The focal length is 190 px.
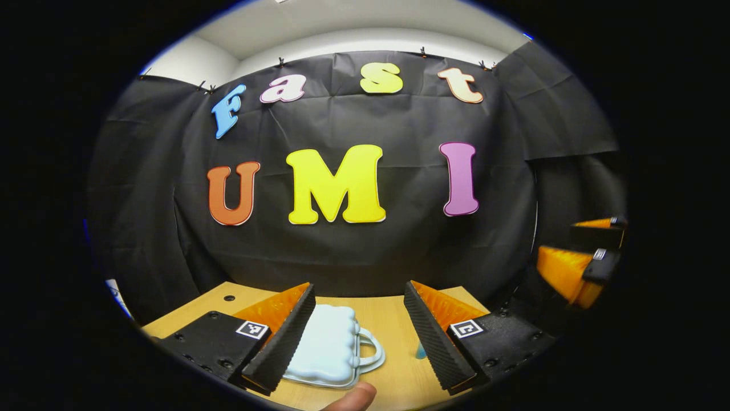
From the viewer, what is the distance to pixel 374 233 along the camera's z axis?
572 millimetres

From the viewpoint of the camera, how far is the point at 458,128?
0.564 m

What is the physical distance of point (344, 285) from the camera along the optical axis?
1.919 ft

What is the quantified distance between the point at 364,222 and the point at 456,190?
1.120 ft

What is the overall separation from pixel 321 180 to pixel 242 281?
598 millimetres

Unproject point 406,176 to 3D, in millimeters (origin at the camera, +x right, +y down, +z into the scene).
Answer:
(137, -116, 568)

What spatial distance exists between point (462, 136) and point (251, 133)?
2.722 feet

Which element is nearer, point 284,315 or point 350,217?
point 284,315

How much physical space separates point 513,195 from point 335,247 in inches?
28.84

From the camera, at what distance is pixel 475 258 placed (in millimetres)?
584

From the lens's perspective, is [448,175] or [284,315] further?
[448,175]

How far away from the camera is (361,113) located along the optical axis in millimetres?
565

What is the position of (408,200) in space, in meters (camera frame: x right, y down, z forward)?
(0.144, -0.026, 0.569)

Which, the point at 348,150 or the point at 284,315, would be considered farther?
the point at 348,150

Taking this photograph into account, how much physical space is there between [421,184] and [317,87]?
0.602m

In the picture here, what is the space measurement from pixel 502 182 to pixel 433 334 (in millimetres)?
737

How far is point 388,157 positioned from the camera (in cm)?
56.7

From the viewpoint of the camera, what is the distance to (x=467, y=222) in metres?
0.574

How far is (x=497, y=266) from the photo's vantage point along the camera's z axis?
58.5cm

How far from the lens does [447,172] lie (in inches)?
22.35

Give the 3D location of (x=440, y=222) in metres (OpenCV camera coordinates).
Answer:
(0.259, 0.059, 0.572)
